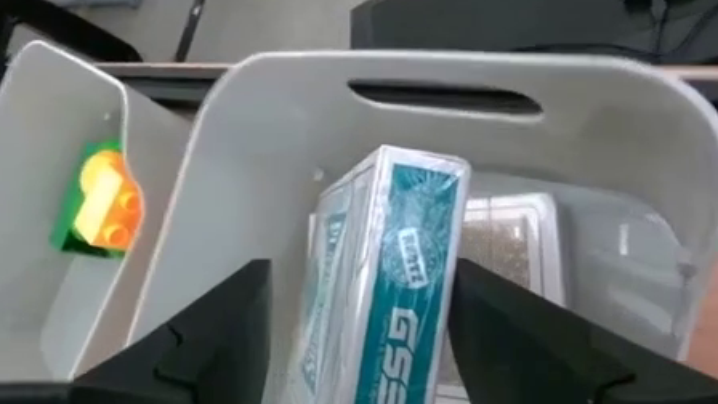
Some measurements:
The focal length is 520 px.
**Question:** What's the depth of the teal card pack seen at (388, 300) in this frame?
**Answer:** 9.9 cm

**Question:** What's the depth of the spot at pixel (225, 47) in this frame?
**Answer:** 162.9 cm

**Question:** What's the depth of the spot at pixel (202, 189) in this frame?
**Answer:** 16.7 cm

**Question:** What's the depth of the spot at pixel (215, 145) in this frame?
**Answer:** 16.6 cm

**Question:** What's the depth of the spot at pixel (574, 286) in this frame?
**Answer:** 15.9 cm

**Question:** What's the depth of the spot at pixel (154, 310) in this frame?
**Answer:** 16.1 cm

